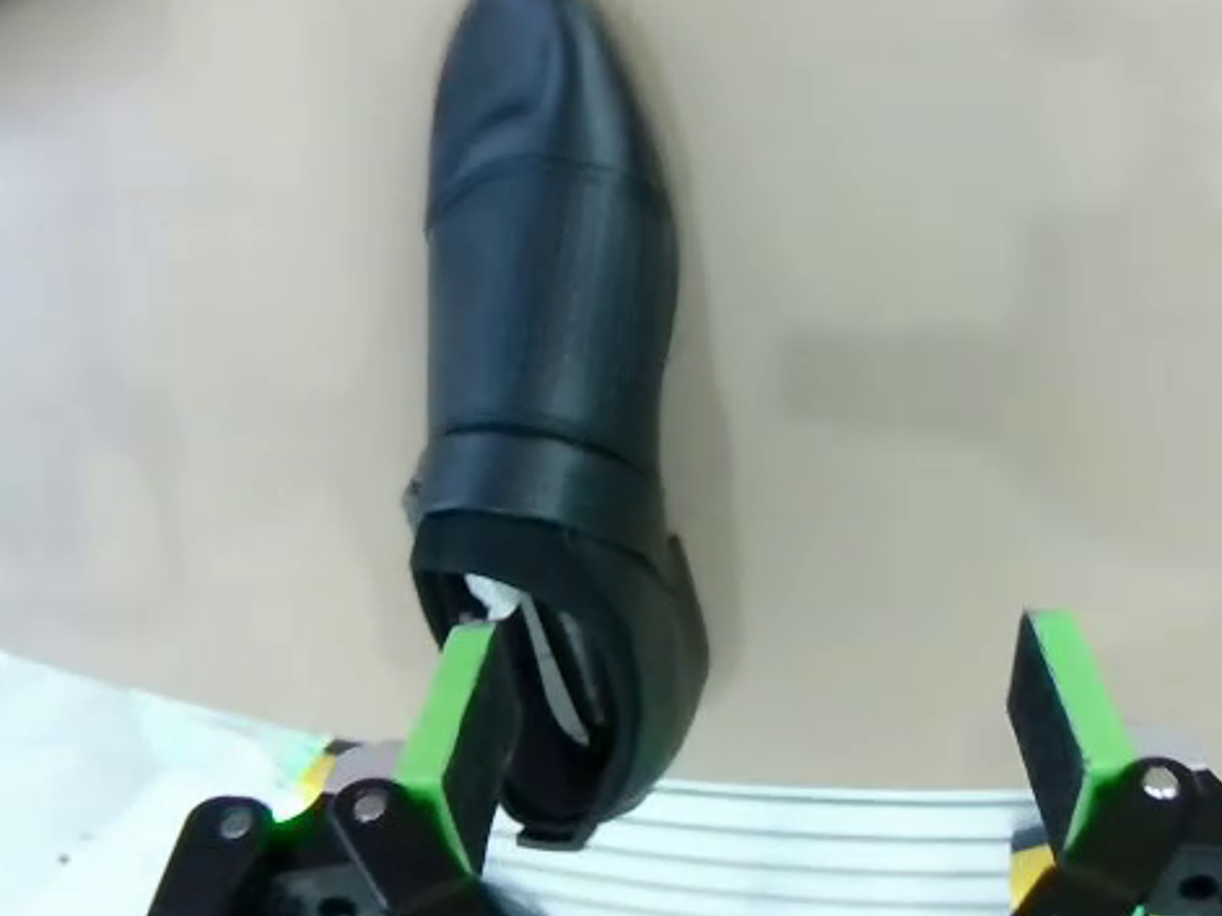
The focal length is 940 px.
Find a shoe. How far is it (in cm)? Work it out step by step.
Pixel: (551, 221)
Endpoints: (429, 412), (660, 394)
Size in the image = √((660 - 429)² + (412 - 394)²) = 232 px
True size ≈ 6.8 cm
Distance = focal length × true size / size in the image = 940 × 6.8 / 232 = 27.6 cm
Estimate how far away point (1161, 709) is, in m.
0.312
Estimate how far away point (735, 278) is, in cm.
30.3
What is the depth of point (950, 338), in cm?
29.2
